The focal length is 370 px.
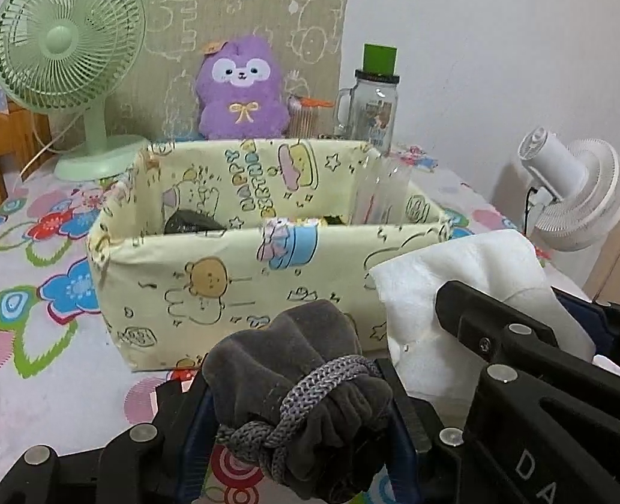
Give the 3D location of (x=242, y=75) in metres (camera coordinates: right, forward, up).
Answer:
(-0.100, 0.516, 0.271)

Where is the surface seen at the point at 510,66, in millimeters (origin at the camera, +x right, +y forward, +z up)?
(457, 674, 423)

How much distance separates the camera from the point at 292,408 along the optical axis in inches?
3.08

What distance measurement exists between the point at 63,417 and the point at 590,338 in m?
0.263

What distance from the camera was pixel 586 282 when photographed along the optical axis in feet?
3.638

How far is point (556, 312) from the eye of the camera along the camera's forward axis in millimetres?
99

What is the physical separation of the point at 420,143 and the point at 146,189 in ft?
2.060

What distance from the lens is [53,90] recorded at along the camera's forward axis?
1.148ft

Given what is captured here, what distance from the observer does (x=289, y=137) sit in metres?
0.615

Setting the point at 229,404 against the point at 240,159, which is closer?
the point at 229,404

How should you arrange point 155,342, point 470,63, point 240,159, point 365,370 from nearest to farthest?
1. point 365,370
2. point 155,342
3. point 240,159
4. point 470,63

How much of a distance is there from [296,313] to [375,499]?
122 mm

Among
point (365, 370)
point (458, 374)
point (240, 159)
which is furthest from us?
point (240, 159)

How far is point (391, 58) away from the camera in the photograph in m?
0.506

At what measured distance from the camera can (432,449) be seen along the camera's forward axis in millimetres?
66

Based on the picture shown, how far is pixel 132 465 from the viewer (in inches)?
2.31

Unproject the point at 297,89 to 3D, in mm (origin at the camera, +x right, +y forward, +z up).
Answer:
(-21, 636, 300)

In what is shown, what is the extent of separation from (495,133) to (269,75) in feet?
1.801

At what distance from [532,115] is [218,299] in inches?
35.53

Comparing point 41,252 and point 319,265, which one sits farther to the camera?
point 41,252

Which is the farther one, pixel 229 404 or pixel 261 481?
pixel 261 481

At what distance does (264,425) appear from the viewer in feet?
0.267

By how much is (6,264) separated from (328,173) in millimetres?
334
